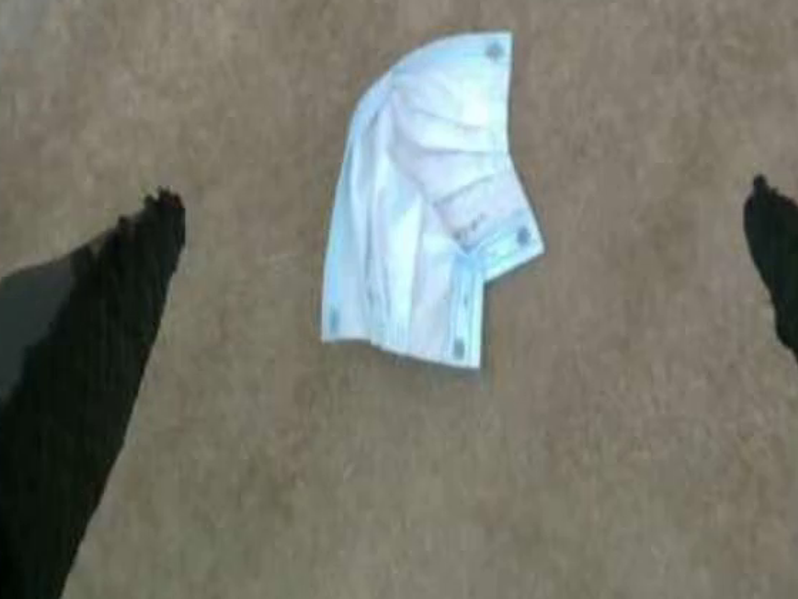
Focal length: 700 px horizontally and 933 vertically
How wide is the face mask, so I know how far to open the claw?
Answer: Around 0.091 m across.
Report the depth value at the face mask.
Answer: The camera is 0.327 m from the face mask.
